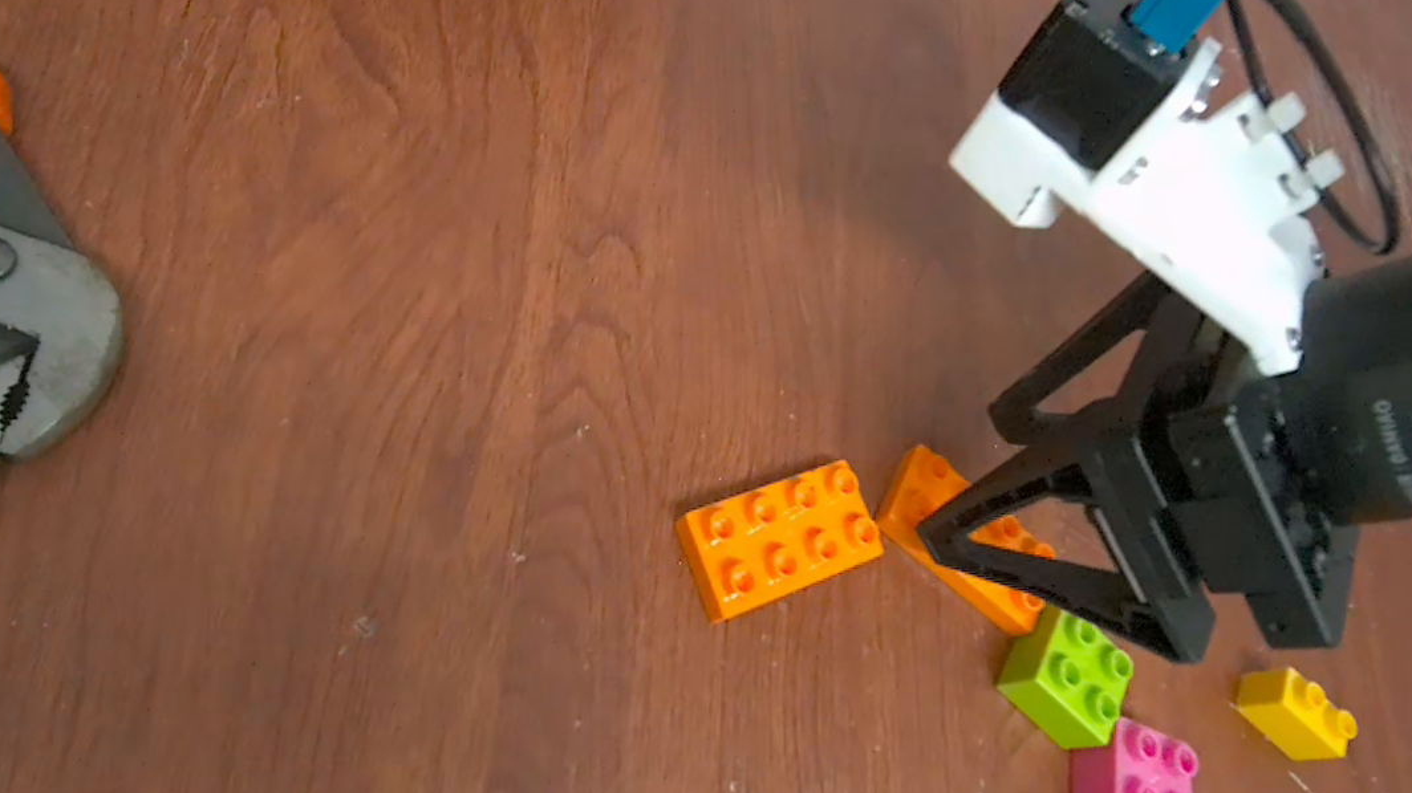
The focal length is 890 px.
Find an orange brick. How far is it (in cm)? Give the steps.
Position in the image: (787, 535)
Endpoints: (760, 488), (799, 589)
Apparent size = sqrt((799 - 760)^2 + (589 - 488)^2) = 108 px
Real size ≈ 3.2 cm
Depth = focal length * real size / apparent size = 890 * 3.2 / 108 = 26.4 cm
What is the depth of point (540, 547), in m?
0.262
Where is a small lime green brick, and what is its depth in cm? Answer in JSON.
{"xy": [1060, 678], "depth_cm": 29.1}
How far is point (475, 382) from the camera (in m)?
0.271
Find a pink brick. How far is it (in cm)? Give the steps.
Position in the image: (1132, 777)
Endpoints: (1072, 771), (1194, 789)
Apparent size = sqrt((1194 - 1072)^2 + (789 - 771)^2) = 123 px
Real size ≈ 4.1 cm
Depth = focal length * real size / apparent size = 890 * 4.1 / 123 = 29.7 cm
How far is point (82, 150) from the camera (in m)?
0.248
